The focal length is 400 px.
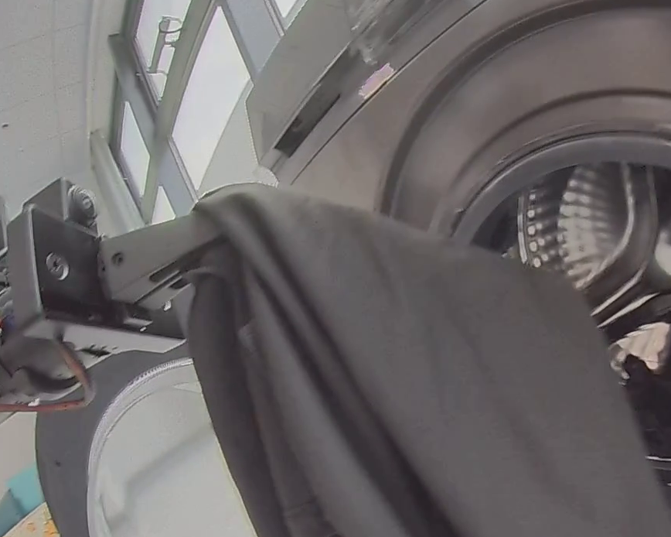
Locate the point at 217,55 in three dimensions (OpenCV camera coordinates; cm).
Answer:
(-56.9, -97.0, 187.4)

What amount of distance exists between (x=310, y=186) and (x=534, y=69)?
24.9cm

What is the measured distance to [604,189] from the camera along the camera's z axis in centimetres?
43.5

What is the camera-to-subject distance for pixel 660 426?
28.5cm

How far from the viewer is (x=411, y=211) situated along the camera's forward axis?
0.329m

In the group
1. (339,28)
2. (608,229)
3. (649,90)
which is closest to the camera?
(649,90)

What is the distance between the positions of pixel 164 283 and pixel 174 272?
1.1cm

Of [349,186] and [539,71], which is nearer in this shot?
[539,71]

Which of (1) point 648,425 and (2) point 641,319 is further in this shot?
(2) point 641,319

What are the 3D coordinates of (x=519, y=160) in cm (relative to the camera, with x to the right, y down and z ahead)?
(10.8, -7.2, 23.7)

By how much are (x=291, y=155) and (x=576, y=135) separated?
0.932 feet

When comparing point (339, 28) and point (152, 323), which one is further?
point (339, 28)

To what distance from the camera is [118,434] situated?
363mm

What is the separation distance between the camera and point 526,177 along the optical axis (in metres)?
0.236

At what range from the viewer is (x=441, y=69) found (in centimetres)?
25.6

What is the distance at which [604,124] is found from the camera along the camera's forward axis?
0.188 metres

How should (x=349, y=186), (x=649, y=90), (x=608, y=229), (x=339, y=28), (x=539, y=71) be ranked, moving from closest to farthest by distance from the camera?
(x=649, y=90)
(x=539, y=71)
(x=339, y=28)
(x=349, y=186)
(x=608, y=229)

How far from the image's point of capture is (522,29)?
0.672ft

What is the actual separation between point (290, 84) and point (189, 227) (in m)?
0.248

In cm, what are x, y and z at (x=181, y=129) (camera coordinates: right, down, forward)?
(-92.8, -83.4, 249.4)

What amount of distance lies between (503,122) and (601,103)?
6.4 centimetres

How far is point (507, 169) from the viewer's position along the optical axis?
247 mm

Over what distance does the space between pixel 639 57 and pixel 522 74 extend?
6.9 centimetres
